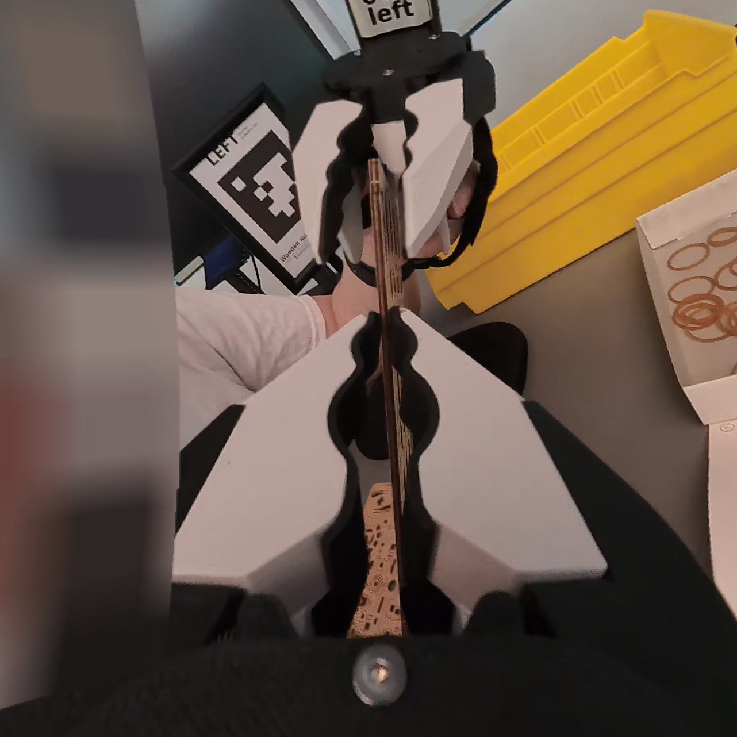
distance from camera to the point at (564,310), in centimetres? Along the camera's viewing axis, the point at (564,310) is 39.6 centimetres out.
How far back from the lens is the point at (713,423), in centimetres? In this image, the depth of the point at (713,423) is roughly 24.6 centimetres.
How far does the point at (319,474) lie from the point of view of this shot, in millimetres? The z-distance from the camera to the point at (319,474) is 81 millimetres.
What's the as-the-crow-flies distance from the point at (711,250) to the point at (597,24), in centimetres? In the real scene, the point at (711,250) and the point at (597,24) are separated by 252.9 centimetres, point to point.
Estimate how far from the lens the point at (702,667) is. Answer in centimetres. From the viewpoint of this photo, the point at (702,667) is 5.4 centimetres away.
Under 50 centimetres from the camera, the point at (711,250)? yes
